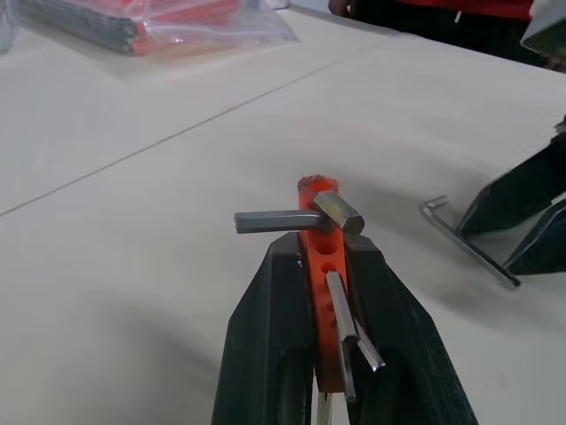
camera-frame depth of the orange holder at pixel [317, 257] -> That's 74 millimetres.
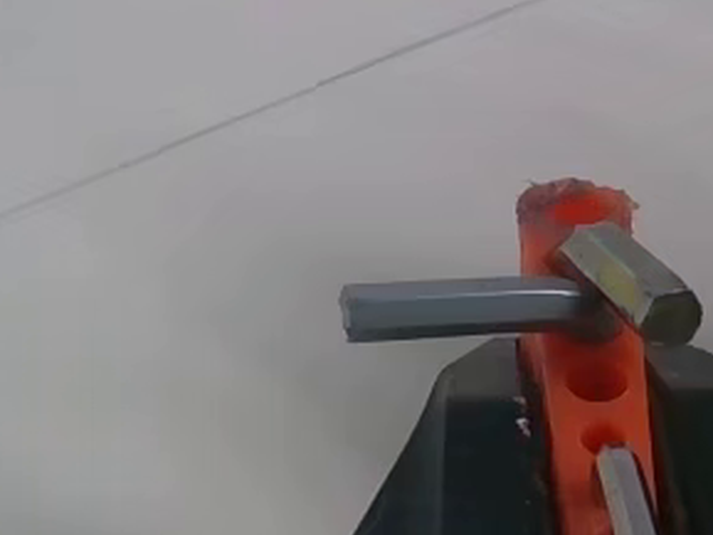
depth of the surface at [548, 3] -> That's 328 millimetres.
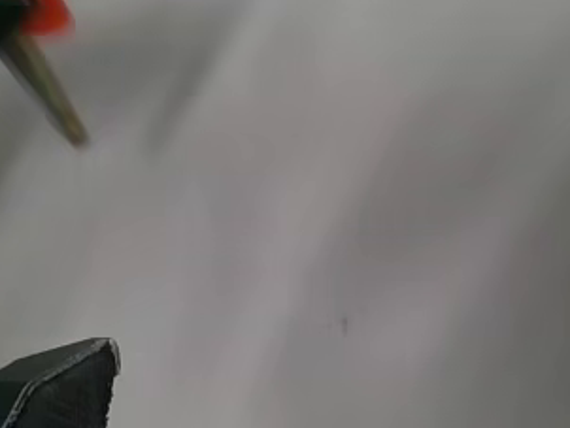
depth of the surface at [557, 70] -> That's 179 millimetres.
